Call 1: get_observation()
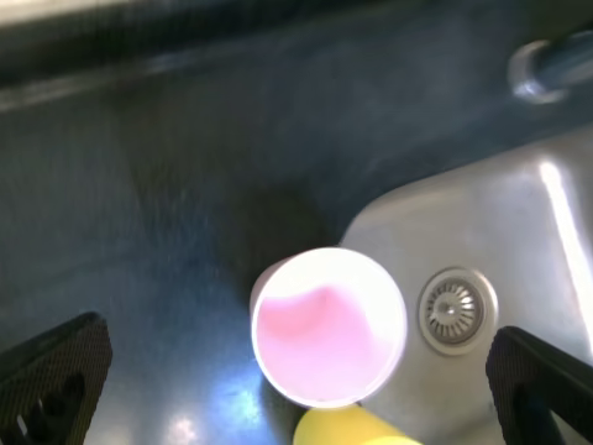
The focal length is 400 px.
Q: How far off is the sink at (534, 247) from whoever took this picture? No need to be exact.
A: 13 inches.
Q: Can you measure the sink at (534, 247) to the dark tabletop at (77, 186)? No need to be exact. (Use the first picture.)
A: approx 14 inches
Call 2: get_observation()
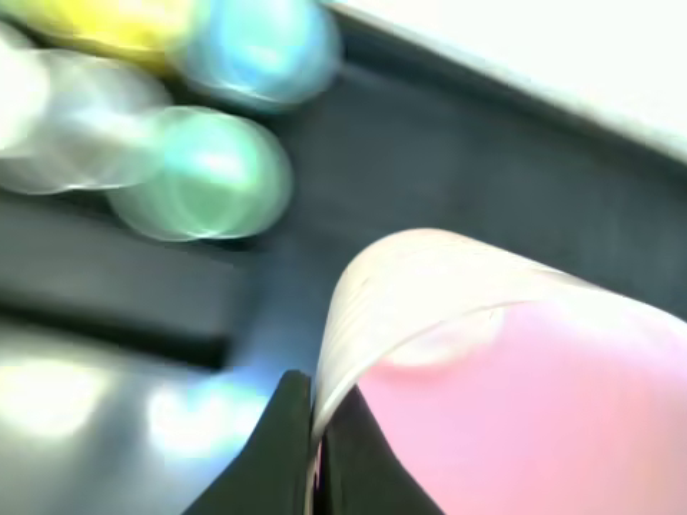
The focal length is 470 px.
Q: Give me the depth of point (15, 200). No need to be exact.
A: It's 12 inches away.
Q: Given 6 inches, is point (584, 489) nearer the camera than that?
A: Yes.
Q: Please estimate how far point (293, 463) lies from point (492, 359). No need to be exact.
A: Estimated: 4 inches.
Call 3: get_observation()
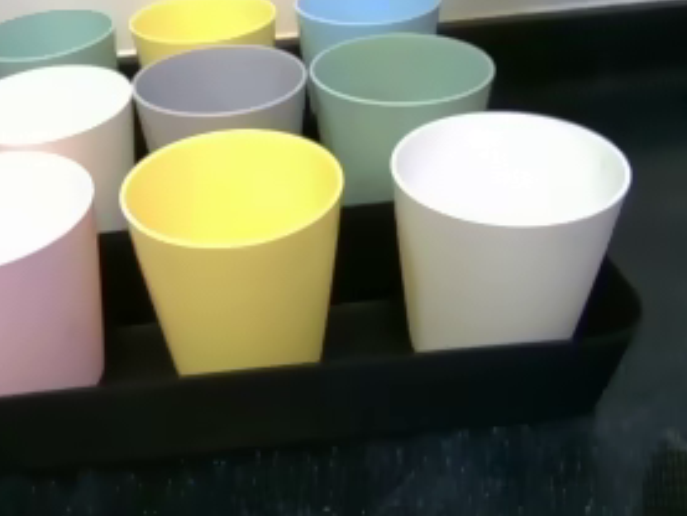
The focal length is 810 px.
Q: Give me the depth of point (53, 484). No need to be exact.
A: It's about 11 inches away.
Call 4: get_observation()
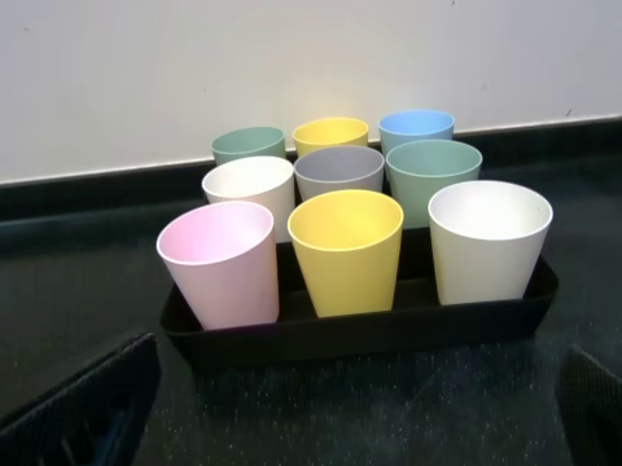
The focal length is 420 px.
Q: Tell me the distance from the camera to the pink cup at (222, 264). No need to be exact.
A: 10 inches from the camera.
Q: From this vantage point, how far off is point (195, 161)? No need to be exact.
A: 20 inches, roughly.
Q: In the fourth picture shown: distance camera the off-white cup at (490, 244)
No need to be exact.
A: It's about 9 inches away.
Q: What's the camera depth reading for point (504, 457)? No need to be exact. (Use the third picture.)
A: I'd say 11 inches.
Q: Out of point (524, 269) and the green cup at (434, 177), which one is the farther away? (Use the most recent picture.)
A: The green cup at (434, 177) is the more distant one.
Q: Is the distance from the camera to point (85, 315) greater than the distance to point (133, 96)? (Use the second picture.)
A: Yes.
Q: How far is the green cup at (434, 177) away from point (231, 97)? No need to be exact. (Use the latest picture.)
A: Roughly 10 inches in a straight line.
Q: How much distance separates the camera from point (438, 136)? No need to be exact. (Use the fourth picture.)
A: Approximately 15 inches.
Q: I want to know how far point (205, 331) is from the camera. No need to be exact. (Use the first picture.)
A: Around 10 inches.
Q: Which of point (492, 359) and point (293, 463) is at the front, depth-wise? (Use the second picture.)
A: The nearer one is point (293, 463).
